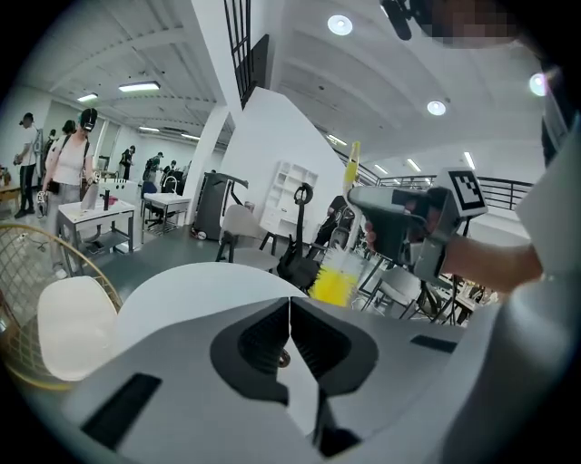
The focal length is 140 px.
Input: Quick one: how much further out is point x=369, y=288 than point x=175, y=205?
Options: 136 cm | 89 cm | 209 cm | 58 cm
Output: 58 cm
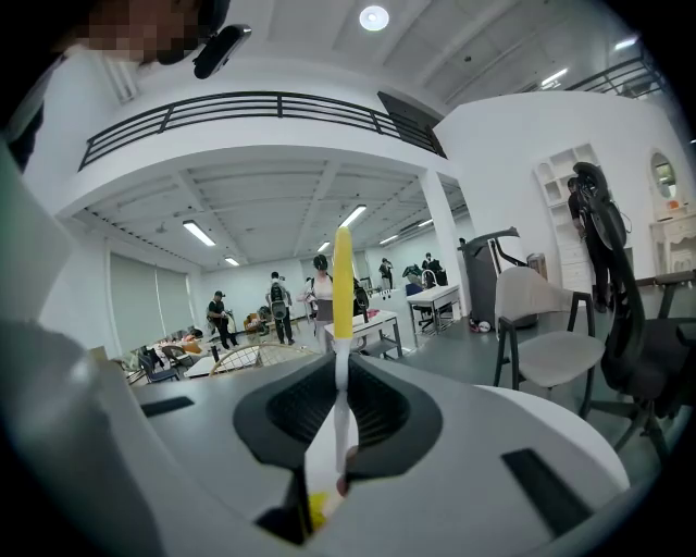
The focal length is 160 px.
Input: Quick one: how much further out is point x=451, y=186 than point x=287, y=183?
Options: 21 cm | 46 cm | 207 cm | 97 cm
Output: 97 cm
